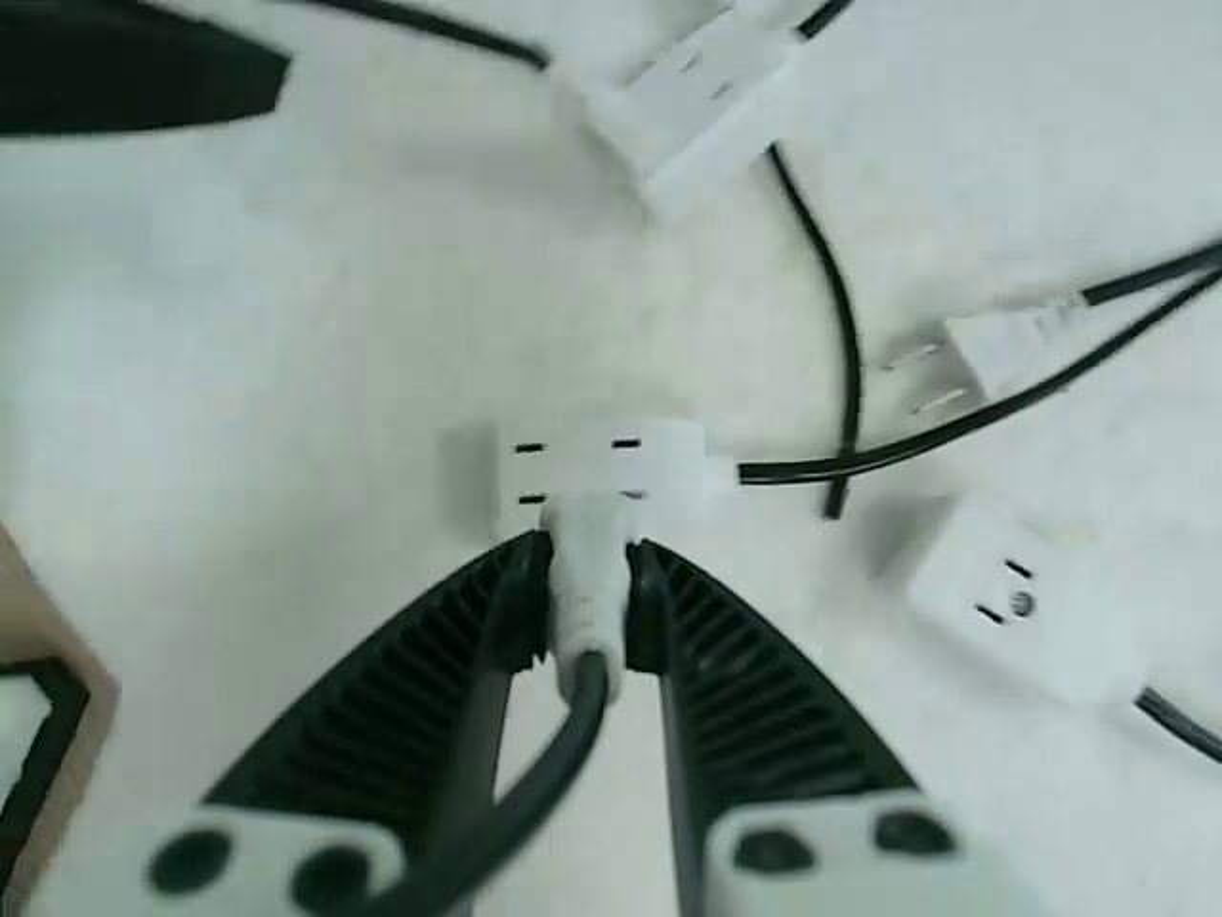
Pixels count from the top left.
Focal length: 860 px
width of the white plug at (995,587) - 2.9 cm
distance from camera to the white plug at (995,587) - 18.9 cm
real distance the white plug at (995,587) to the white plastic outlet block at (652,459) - 8.0 cm
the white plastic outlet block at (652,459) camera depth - 19.8 cm
